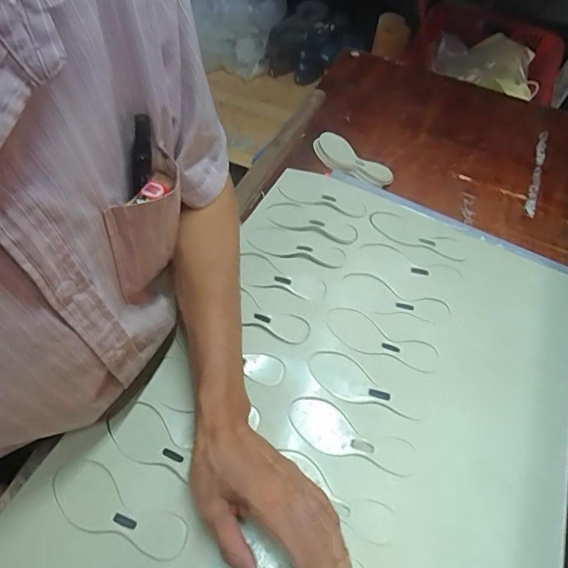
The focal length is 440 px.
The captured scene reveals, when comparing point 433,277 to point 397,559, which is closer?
point 397,559

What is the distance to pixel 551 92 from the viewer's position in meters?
1.030

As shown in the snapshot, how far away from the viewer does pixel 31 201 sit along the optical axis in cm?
23.2

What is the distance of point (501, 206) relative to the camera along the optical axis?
0.720 m

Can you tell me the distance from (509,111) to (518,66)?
30.8 centimetres

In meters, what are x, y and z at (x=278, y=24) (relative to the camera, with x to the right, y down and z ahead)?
(-0.015, -0.711, 1.206)

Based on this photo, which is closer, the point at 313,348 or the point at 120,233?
the point at 120,233

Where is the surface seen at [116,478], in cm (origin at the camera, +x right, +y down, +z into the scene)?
(-15.3, 17.7, 40.1)

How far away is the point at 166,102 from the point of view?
314 millimetres

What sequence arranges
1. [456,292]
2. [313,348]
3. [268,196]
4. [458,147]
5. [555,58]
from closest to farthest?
[313,348]
[456,292]
[268,196]
[458,147]
[555,58]

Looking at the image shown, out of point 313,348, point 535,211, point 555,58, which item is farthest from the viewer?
point 555,58

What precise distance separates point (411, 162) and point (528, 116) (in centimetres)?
34.3

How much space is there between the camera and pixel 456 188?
74.0 centimetres

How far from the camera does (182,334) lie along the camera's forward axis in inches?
19.54

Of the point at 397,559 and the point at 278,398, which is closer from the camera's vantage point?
the point at 397,559

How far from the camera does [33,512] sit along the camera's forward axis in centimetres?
38.4

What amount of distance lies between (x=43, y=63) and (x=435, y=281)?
1.577 ft

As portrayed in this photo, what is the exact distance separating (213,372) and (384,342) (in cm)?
20.8

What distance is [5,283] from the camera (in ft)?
0.790

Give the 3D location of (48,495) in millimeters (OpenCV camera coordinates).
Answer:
(-210, 188, 392)

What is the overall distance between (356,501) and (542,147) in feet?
2.396

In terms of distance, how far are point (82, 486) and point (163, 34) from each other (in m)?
0.376

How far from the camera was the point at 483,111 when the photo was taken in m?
0.894
